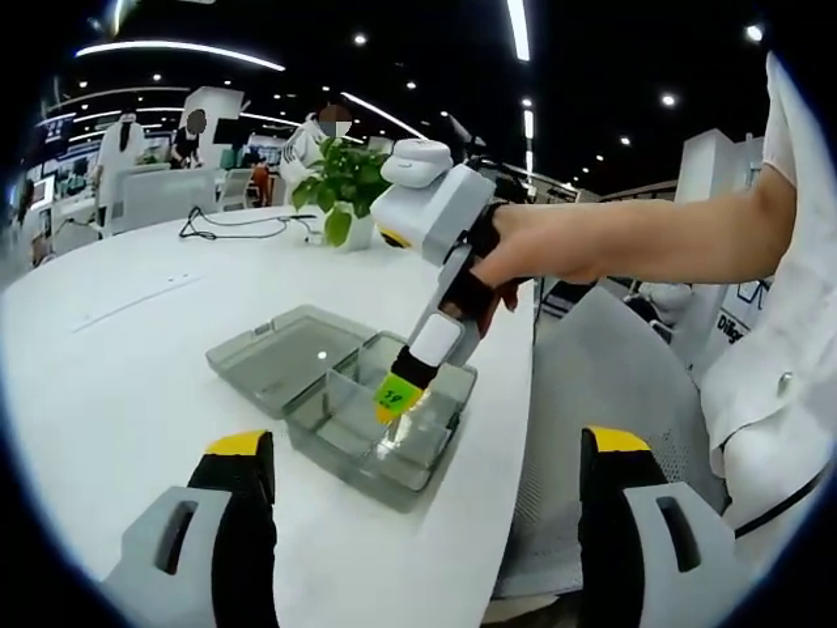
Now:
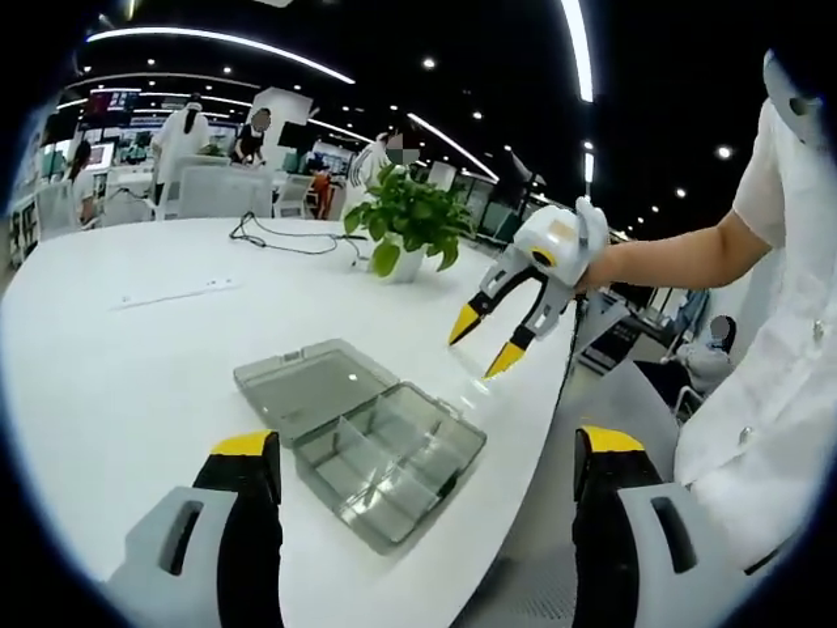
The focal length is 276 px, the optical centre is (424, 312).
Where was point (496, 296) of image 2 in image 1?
moved
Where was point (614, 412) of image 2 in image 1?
[594, 335]
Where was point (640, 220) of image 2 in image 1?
[585, 170]
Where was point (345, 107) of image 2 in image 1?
[277, 95]
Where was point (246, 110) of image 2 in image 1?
[178, 115]
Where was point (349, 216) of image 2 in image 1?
[296, 192]
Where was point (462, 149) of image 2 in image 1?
[398, 121]
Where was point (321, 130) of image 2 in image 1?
[254, 122]
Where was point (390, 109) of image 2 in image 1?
[322, 90]
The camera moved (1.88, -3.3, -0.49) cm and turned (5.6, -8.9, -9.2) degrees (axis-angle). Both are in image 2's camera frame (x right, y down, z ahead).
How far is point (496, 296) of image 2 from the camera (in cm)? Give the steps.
In image 1: it moved, so can't triangulate
Estimated depth ≈ 29.2 cm
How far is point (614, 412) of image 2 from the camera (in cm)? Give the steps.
In image 1: (594, 335)
Lens distortion: too large to triangulate
Estimated depth ≈ 30.1 cm
